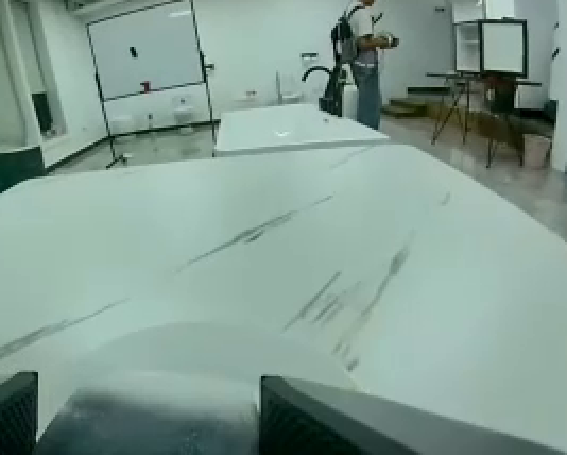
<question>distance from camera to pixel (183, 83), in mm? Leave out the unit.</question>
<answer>3210</answer>
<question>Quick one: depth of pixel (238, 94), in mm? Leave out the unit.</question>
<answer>5491</answer>
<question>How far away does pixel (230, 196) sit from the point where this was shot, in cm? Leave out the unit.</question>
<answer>37.7</answer>
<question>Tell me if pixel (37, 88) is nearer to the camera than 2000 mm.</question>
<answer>No</answer>
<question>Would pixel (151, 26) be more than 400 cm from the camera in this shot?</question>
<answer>No</answer>
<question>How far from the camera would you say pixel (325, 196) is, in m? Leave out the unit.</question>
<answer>0.367</answer>
